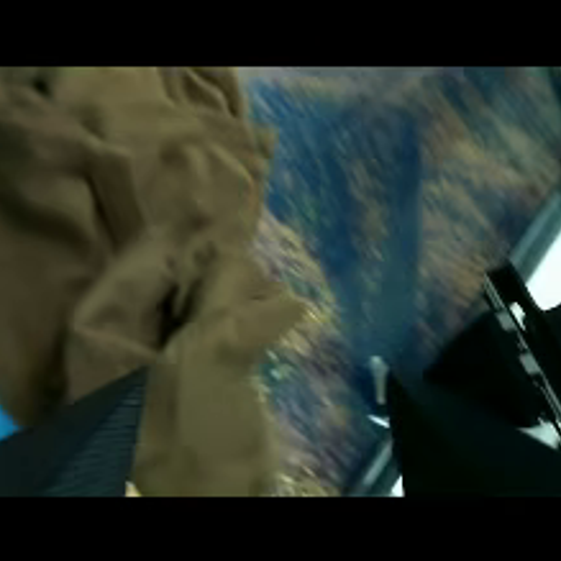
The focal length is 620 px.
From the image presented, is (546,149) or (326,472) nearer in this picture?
(326,472)

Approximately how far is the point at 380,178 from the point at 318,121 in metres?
0.079

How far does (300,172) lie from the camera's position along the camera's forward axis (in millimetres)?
529

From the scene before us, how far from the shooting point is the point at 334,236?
1.763ft

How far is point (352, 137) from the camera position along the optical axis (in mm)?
563

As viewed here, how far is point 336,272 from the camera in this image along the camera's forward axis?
0.533m

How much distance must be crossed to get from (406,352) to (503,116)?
0.296 metres

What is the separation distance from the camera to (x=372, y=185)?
1.863 ft

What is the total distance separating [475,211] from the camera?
2.080 feet

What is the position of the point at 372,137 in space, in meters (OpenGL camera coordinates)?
(0.085, 0.133, -0.576)

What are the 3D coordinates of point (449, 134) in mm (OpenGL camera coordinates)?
(170, 148, -630)

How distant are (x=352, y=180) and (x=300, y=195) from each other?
59 millimetres

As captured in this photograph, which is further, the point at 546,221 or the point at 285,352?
the point at 546,221

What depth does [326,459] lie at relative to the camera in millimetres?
502

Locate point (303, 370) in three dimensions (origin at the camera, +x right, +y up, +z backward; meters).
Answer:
(0.019, -0.073, -0.503)

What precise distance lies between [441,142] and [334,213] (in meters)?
0.162

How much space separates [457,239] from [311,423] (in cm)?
24.7

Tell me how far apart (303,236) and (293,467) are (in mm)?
188

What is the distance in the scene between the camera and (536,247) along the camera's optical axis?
0.669m

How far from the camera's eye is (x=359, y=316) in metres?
0.541
